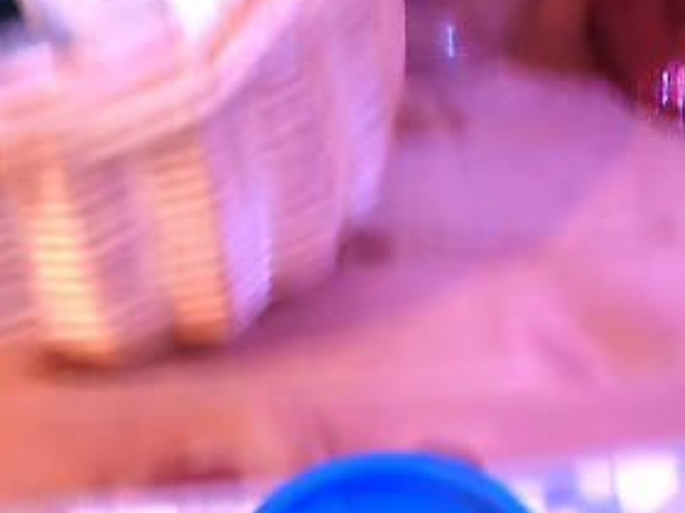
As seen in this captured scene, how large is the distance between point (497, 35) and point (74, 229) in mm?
214

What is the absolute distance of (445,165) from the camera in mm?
380

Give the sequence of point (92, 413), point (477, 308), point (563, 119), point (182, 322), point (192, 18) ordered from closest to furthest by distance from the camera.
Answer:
point (192, 18), point (182, 322), point (92, 413), point (477, 308), point (563, 119)

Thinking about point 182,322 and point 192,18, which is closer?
point 192,18

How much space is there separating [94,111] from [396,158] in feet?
0.546

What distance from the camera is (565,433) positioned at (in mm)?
326

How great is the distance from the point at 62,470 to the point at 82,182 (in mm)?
108

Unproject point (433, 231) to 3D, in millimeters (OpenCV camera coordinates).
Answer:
(30, -8, 365)

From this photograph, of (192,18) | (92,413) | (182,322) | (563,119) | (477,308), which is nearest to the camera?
(192,18)

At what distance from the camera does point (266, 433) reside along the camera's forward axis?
1.055ft

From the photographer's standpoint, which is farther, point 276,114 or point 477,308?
point 477,308

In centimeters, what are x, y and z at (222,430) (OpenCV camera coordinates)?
(-3.5, 5.1, 32.1)

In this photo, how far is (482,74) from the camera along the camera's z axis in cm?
40.4

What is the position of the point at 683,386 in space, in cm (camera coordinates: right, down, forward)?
(10.4, 4.0, 33.6)

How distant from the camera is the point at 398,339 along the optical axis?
342 millimetres

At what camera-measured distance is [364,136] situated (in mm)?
297

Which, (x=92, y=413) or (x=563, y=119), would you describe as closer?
(x=92, y=413)

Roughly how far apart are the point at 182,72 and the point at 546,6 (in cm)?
22.5

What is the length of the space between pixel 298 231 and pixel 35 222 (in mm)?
72

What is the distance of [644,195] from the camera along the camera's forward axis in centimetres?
37.7

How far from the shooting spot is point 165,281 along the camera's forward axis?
0.913 feet

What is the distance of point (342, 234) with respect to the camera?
0.315 m

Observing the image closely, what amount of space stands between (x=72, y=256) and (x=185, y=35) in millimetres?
58
